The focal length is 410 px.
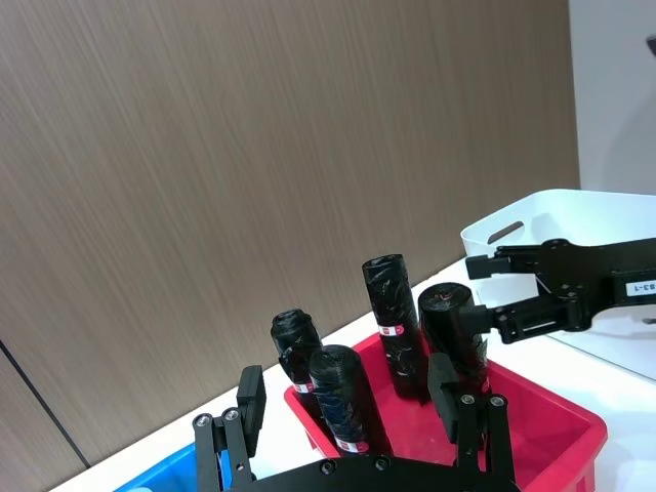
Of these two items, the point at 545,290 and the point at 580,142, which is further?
the point at 580,142

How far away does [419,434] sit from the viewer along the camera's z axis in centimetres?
41.9

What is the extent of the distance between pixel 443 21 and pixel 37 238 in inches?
25.01

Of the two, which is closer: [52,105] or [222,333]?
[52,105]

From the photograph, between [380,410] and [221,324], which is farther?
[221,324]

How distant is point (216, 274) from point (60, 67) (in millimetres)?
292

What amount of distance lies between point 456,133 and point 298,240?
330 millimetres

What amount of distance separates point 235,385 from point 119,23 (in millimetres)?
485

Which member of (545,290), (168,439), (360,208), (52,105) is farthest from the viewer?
(360,208)

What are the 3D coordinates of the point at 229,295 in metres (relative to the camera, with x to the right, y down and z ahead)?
(-0.139, 0.077, 0.557)

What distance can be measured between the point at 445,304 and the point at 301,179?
31.1 centimetres

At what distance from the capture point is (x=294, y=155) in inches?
22.13

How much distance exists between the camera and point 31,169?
1.415 feet

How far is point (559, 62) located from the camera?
761 millimetres

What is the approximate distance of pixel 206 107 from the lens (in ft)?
1.637

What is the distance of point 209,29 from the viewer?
48.4 centimetres

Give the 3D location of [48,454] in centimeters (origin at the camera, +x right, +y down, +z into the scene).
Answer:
(-34.3, 26.2, 48.9)

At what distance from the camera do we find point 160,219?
1.640 ft

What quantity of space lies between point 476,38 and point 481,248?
375 mm

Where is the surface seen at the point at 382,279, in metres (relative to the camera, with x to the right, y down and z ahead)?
(0.055, 0.041, 0.420)

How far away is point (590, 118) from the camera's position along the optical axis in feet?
2.581

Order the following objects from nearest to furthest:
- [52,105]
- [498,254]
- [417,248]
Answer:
[498,254] < [52,105] < [417,248]

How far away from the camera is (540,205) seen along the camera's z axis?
2.023 feet
